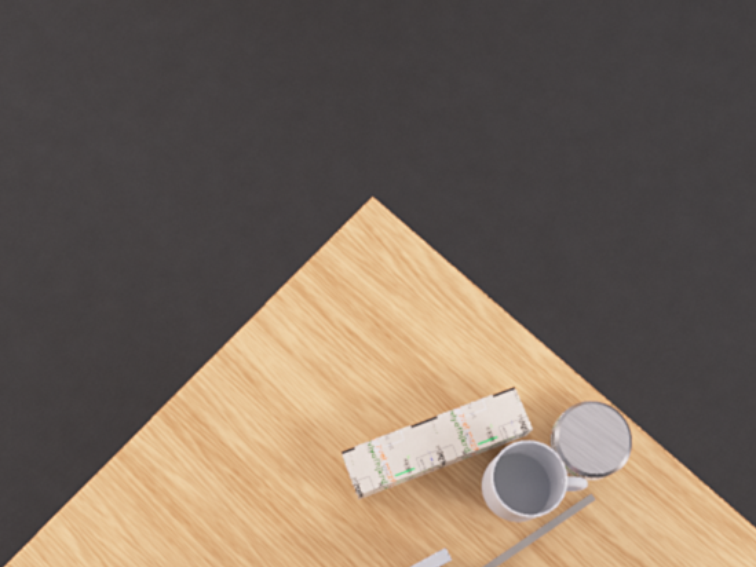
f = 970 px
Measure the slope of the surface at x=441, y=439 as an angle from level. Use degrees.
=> 0
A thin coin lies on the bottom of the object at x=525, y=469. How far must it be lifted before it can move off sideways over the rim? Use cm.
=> 8.9
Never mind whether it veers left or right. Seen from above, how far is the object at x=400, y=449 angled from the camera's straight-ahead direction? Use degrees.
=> 69
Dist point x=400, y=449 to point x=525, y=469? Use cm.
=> 14.9
